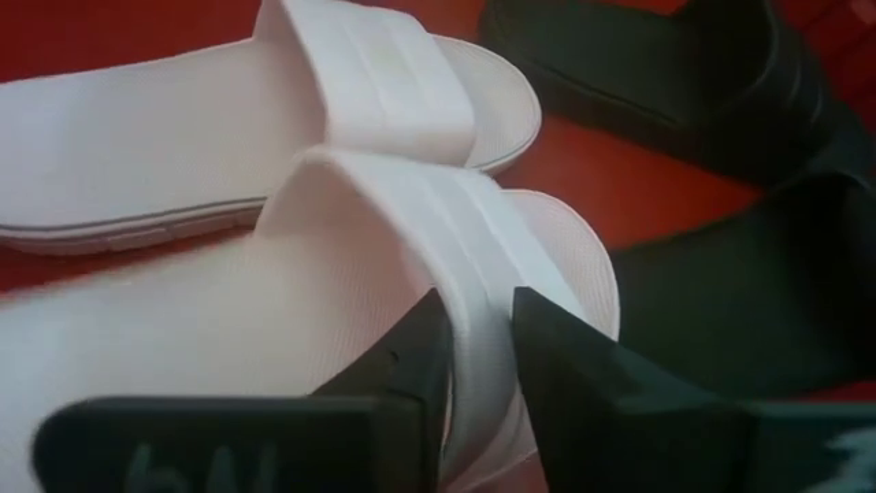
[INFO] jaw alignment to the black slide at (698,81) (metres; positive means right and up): [0.152, 0.054]
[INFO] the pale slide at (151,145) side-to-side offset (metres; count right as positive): -0.136
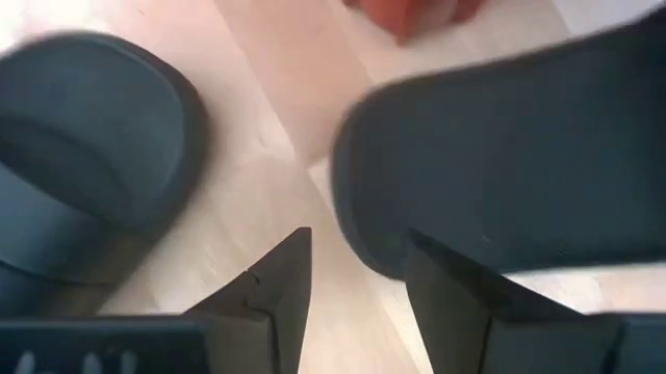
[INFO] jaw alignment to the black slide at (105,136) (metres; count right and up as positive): [-0.110, 0.024]
